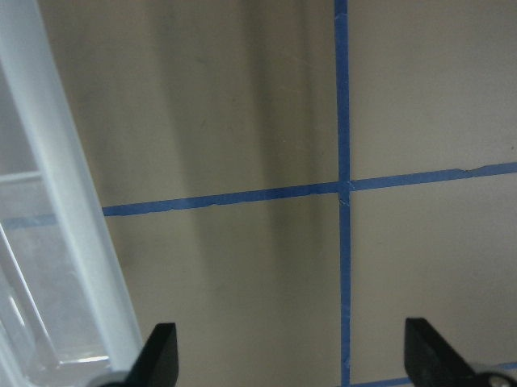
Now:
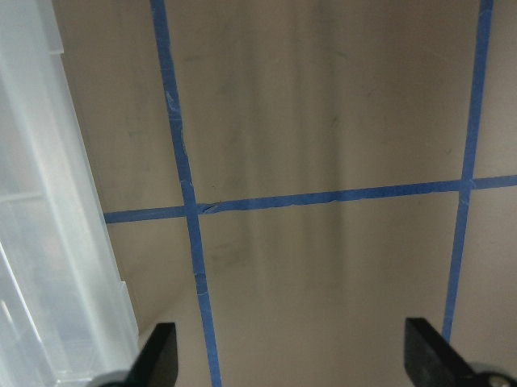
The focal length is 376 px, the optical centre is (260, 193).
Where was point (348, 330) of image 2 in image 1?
[246, 332]
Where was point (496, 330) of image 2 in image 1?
[396, 329]
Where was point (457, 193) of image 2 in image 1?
[336, 194]
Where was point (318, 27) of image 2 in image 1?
[174, 34]
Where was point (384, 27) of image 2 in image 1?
[240, 33]
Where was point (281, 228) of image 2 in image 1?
[164, 232]
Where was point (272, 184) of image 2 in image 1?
[149, 189]
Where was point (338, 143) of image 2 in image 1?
[209, 147]
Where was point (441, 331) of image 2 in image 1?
[340, 331]
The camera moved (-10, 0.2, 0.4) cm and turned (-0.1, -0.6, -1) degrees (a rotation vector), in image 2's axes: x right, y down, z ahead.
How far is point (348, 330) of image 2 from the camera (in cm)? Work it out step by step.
Match in image 1: (246, 332)
Lens distortion: small
With the camera's turn undone = (246, 332) rotated by (0.1, 0.6, 1) degrees = (248, 331)
Disparity in x = 248 - 348 = -100 px
Pixels from centre = 248 - 260 = -12 px
Depth = (focal length · move right - pixels from centre · move ahead) / disparity = (376 · (-10) - (-12) · 0.4) / (-100) = (-3760 - (-4.8)) / (-100) = -3755.2 / (-100) = 37.6 cm
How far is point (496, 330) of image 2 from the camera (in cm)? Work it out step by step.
Match in image 1: (396, 329)
Lens distortion: small
With the camera's turn undone = (396, 329) rotated by (0.1, 0.6, 1) degrees = (398, 331)
Disparity in x = 398 - 496 = -98 px
Pixels from centre = 398 - 260 = 138 px
Depth = (focal length · move right - pixels from centre · move ahead) / disparity = (376 · (-10) - 138 · 0.4) / (-98) = (-3760 - 55.2) / (-98) = -3815.2 / (-98) = 38.9 cm
